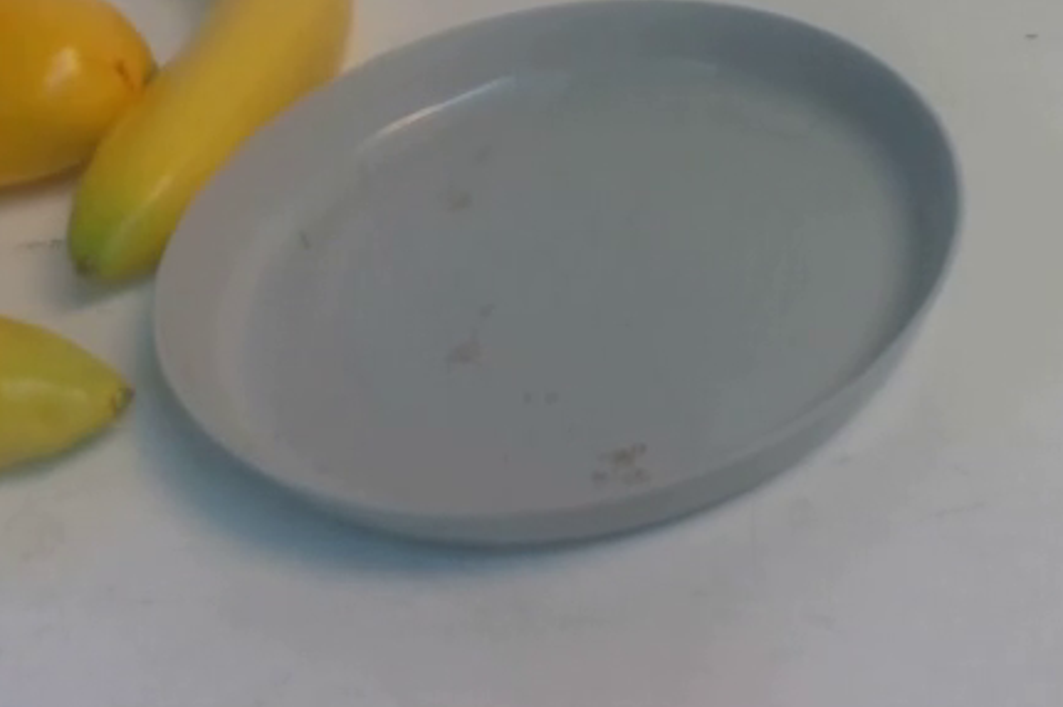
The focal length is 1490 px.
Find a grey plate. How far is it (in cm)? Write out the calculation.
Position in the image: (557, 280)
Opposite edges: (162, 369), (961, 181)
Apparent size = sqrt((961 - 162)^2 + (369 - 181)^2) = 821 px
Physical size ≈ 18.8 cm
Distance = focal length * physical size / apparent size = 1490 * 18.8 / 821 = 34.1 cm
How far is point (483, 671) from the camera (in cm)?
27.9
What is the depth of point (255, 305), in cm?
36.3
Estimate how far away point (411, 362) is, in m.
0.343
